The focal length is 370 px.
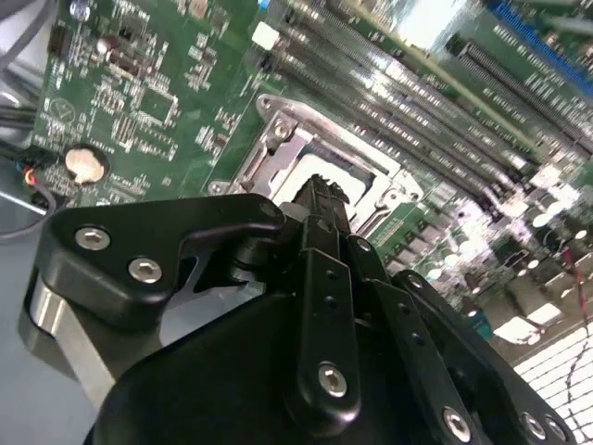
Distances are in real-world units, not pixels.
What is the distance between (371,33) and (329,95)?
0.102ft

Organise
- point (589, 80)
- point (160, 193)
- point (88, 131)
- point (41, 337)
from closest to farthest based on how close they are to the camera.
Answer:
point (41, 337), point (589, 80), point (88, 131), point (160, 193)

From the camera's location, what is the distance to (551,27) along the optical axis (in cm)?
15.1

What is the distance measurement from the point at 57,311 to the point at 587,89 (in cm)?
21.8

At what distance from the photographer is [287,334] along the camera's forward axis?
7.6cm

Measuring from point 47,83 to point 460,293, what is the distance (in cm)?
26.6

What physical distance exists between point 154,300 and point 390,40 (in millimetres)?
146

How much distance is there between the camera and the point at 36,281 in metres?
0.07

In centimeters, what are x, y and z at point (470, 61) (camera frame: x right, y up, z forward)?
(7.6, 6.9, 15.8)

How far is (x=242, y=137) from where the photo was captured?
0.613 ft

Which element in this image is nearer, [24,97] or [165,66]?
[165,66]

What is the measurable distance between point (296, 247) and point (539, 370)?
196mm

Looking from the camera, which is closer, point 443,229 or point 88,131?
point 88,131

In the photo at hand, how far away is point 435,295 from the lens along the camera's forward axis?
115 mm

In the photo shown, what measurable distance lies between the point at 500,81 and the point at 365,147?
6.6 cm

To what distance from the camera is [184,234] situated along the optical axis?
0.276 ft

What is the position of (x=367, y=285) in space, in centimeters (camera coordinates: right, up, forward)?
(2.0, -1.8, 10.1)

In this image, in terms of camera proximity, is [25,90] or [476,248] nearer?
[25,90]

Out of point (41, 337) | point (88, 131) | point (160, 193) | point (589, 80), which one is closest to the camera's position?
point (41, 337)

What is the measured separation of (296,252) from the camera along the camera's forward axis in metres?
0.11

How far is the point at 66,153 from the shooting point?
0.640 feet

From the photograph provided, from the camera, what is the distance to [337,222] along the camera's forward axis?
13.5 centimetres

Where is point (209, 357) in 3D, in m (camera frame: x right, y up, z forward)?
(-0.015, -0.024, 0.064)
